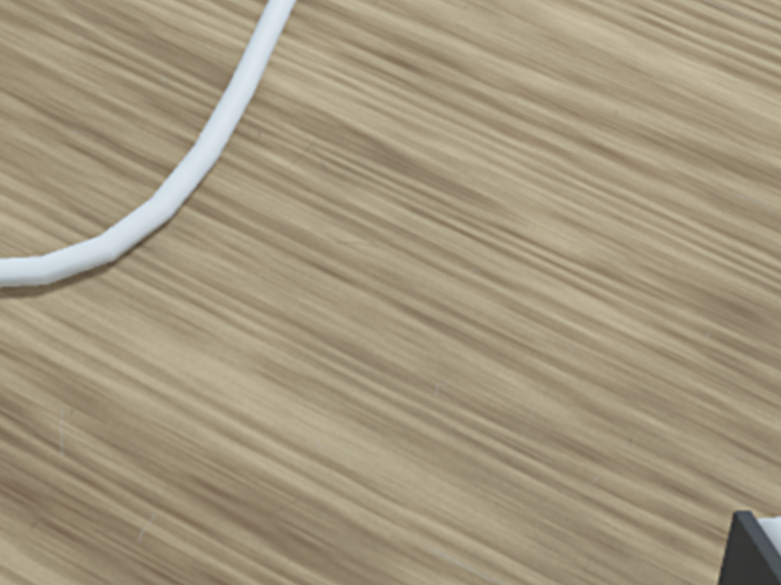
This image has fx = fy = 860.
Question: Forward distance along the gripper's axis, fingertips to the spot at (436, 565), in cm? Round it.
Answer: About 5 centimetres

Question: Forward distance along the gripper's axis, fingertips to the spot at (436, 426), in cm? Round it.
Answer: About 7 centimetres

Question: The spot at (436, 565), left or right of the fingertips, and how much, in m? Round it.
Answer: Right 0.03 metres

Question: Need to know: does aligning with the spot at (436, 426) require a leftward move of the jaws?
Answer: Nope

